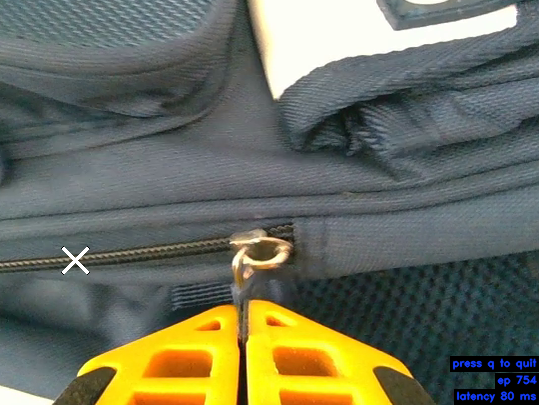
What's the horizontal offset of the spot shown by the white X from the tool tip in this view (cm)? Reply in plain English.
5.4 centimetres to the left to line up with the spot shown by the white X.

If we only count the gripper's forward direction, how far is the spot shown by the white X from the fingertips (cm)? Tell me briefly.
Close to 2.9 centimetres.

